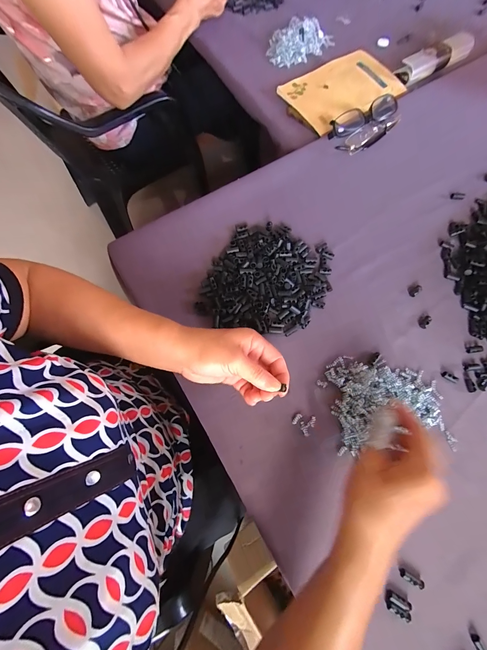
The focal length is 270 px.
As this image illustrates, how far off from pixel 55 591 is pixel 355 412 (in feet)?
1.052

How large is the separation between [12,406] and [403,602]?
0.434 metres

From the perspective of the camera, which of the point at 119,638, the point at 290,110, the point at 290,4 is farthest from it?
the point at 290,4

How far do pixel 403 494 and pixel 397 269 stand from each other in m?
0.307

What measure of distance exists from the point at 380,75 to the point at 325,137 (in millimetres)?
212

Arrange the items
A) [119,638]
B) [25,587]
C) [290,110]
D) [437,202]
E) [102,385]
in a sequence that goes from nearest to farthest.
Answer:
[25,587] < [119,638] < [102,385] < [437,202] < [290,110]

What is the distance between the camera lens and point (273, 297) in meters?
0.390

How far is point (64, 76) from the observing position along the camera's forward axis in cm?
51.7

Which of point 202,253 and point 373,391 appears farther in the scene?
point 202,253

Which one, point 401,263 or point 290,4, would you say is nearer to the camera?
point 401,263

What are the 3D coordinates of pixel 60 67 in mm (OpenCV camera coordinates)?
(-338, -476, 505)

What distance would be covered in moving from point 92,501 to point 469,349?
0.472 meters

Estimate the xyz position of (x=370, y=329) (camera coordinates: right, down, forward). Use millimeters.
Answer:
(179, 6, 386)

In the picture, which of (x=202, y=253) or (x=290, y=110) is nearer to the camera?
(x=202, y=253)

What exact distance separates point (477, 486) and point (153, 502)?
38.5 centimetres

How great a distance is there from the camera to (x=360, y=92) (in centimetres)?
52.6

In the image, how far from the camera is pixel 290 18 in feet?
1.984

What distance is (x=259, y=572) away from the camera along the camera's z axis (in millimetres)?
564

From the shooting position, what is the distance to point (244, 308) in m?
0.385

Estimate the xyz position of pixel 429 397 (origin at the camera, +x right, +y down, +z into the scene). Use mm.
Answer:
(243, 95, 358)

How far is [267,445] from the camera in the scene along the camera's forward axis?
34.7 centimetres

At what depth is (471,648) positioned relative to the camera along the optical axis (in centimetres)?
29.5

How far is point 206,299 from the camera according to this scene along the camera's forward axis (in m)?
0.393
